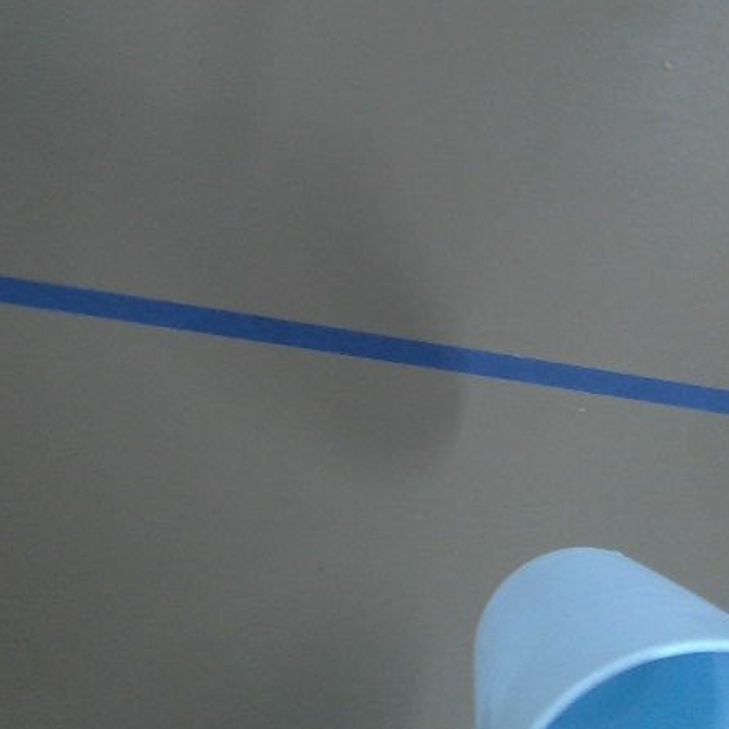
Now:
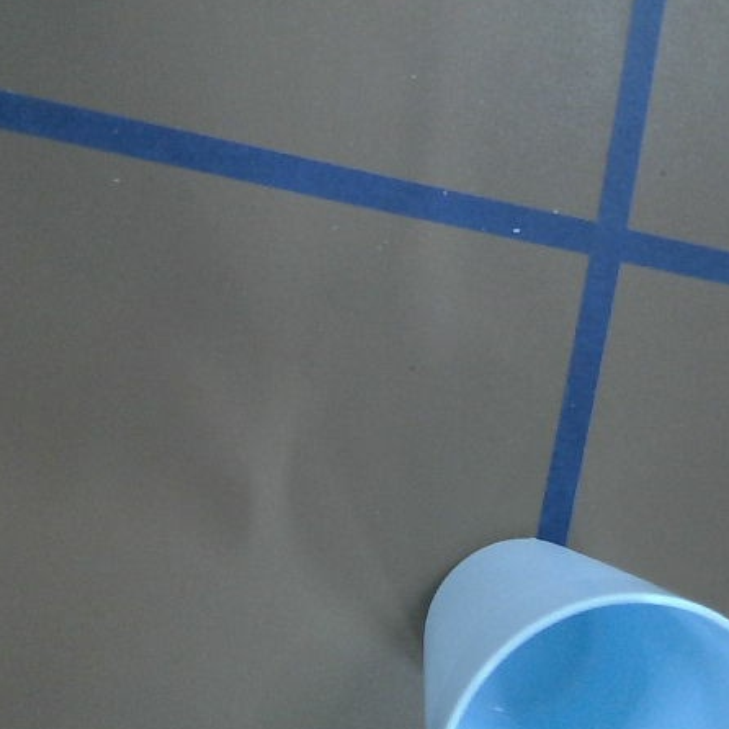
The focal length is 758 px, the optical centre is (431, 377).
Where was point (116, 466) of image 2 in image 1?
hidden
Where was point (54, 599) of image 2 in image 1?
hidden
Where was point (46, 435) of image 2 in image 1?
hidden
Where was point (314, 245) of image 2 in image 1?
[704, 444]
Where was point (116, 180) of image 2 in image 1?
[579, 408]
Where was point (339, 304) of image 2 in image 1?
[719, 483]
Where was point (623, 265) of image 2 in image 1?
out of view
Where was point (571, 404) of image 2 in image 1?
out of view
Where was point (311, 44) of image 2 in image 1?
[706, 308]
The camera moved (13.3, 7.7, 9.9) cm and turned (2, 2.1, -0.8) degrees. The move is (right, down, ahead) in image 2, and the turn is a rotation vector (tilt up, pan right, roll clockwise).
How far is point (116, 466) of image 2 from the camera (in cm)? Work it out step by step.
Same point in image 1: hidden, so can't triangulate
Depth by eye ≈ 21.1 cm
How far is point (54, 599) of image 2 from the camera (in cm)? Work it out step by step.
Same point in image 1: hidden, so can't triangulate
Depth by eye ≈ 21.1 cm
